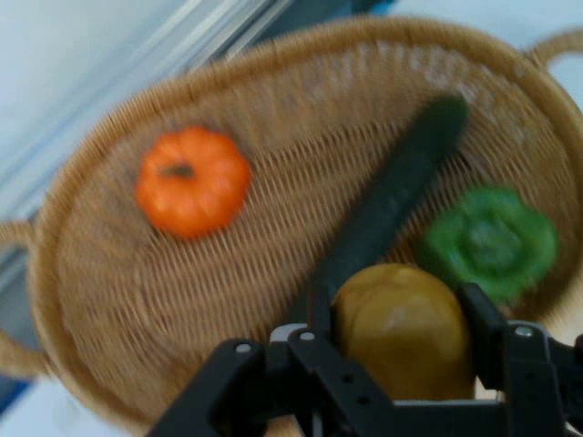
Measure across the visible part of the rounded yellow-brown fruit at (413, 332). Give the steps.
True span ≈ 3.6 cm
Opposite edges: (339, 338), (466, 328)
Apparent span = √((466 − 339)² + (338 − 328)²) = 127 px
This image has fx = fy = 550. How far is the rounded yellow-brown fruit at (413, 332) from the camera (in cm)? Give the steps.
Depth = focal length × true span ÷ apparent span = 550 × 3.6 ÷ 127 = 15.6 cm
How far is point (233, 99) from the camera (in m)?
0.416
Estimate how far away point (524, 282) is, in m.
0.309
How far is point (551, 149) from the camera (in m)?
0.368
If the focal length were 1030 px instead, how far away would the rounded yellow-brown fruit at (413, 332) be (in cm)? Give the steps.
Depth = focal length × true span ÷ apparent span = 1030 × 3.6 ÷ 127 = 29.2 cm
